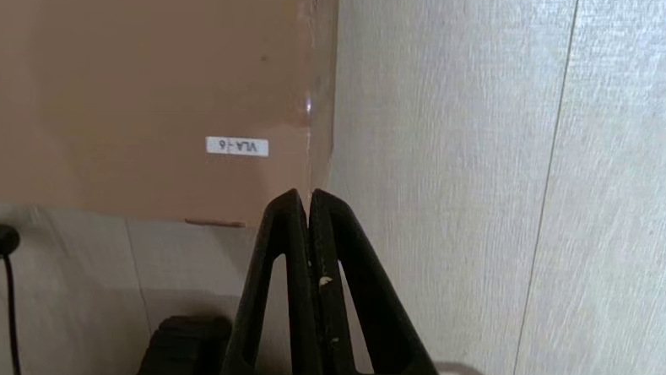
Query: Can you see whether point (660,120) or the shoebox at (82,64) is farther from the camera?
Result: Point (660,120) is further.
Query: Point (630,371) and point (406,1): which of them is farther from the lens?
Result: Point (630,371), I'd say.
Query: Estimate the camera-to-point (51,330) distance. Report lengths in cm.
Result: Maybe 64.5 centimeters.
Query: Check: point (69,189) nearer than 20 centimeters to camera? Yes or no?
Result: No.
